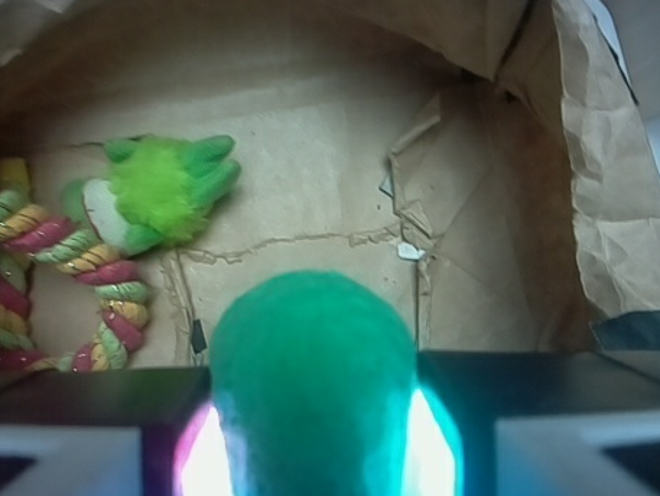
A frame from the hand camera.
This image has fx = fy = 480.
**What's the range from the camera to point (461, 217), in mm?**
Looks like 238 millimetres.

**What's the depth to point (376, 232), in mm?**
Its depth is about 232 millimetres.

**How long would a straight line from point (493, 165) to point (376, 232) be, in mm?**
It comes to 68 millimetres.

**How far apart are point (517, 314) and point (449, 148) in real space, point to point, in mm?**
88 millimetres or so.

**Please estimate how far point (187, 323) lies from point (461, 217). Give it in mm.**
About 140 millimetres, straight-line.

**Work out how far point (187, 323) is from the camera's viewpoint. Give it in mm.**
I'd estimate 215 millimetres.

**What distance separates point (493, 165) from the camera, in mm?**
Its depth is about 239 millimetres.

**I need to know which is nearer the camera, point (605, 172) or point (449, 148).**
Point (605, 172).

